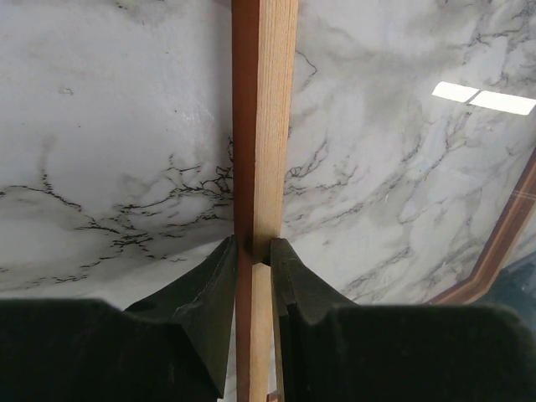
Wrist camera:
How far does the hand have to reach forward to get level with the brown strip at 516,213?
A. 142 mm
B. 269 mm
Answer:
A
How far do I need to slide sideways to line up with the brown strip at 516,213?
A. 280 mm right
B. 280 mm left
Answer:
A
